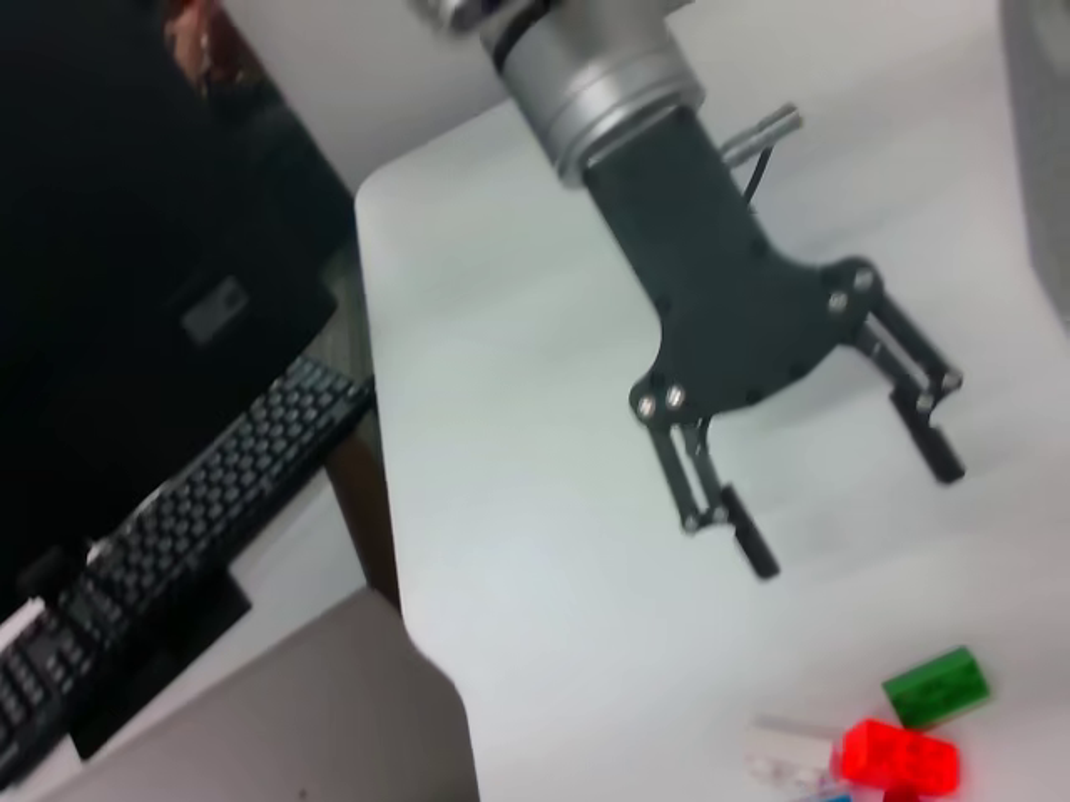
Question: What does the green block measure across?
[A] 1.9 centimetres
[B] 2.9 centimetres
Answer: A

Question: The green block length?
[A] 31.7 centimetres
[B] 3.2 centimetres
[C] 14.7 centimetres
[D] 6.8 centimetres
Answer: B

Question: Which is farther away in this picture, the green block or the keyboard?
[A] the keyboard
[B] the green block
Answer: A

